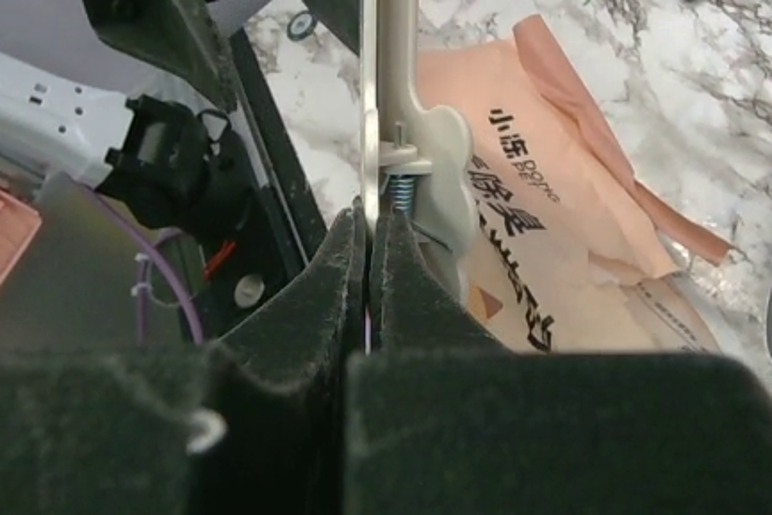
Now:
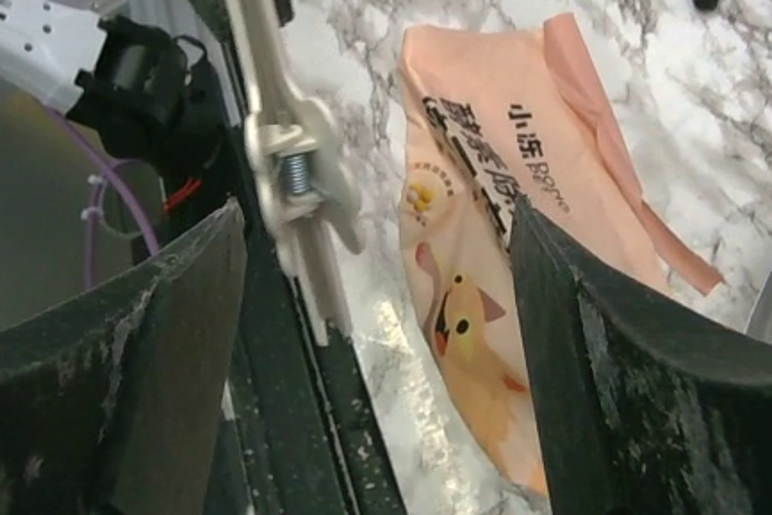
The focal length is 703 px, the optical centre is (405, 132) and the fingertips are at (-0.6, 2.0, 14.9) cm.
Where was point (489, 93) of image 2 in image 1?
[468, 103]
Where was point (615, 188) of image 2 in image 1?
[607, 173]
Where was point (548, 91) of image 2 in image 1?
[527, 92]
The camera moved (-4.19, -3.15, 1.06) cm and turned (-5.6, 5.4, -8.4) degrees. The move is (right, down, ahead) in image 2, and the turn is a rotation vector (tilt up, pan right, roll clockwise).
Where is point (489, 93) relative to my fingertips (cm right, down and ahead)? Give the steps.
Same point in image 1: (468, 103)
Lens distortion: small
Corrected for the turn = (468, 103) rotated by (5.6, -5.4, 8.4) degrees = (411, 39)
Disparity in x = 411 - 489 = -78 px
Pixels from centre = 411 - 405 = 6 px
Depth = (focal length * move right - pixels from centre * move ahead) / disparity = (703 * (-4.19) - 6 * 1.06) / (-78) = (-2945.57 - 6.36) / (-78) = -2951.93 / (-78) = 37.8 cm
Right of the camera = (x - centre x) * depth / focal length = (489 - 405) * 37.8 / 703 = 4.5 cm
Down from the camera = (y - centre y) * depth / focal length = (93 - 132) * 37.8 / 703 = -2.1 cm
Offset = (right, down, depth) - fingertips = (4.5, -2.1, 37.8) - (-0.6, 2.0, 14.9) = (5.1, -4.1, 22.9) cm
If I closed now, would that point be between the fingertips? no
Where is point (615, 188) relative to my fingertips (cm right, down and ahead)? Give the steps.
Same point in image 1: (607, 173)
Lens distortion: small
Corrected for the turn = (607, 173) rotated by (5.6, -5.4, 8.4) degrees = (534, 128)
Disparity in x = 534 - 615 = -81 px
Pixels from centre = 534 - 405 = 129 px
Depth = (focal length * move right - pixels from centre * move ahead) / disparity = (703 * (-4.19) - 129 * 1.06) / (-81) = (-2945.57 - 136.74) / (-81) = -3082.31 / (-81) = 38.1 cm
Right of the camera = (x - centre x) * depth / focal length = (615 - 405) * 38.1 / 703 = 11.4 cm
Down from the camera = (y - centre y) * depth / focal length = (188 - 132) * 38.1 / 703 = 3.0 cm
Offset = (right, down, depth) - fingertips = (11.4, 3.0, 38.1) - (-0.6, 2.0, 14.9) = (12.0, 1.0, 23.2) cm
If I closed now, would that point be between the fingertips? no
